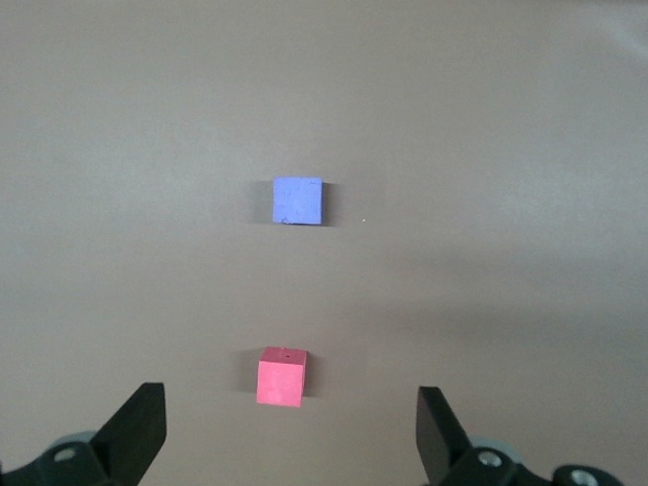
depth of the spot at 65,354 626mm
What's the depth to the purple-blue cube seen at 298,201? 546mm
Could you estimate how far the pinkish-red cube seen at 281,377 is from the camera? 563mm
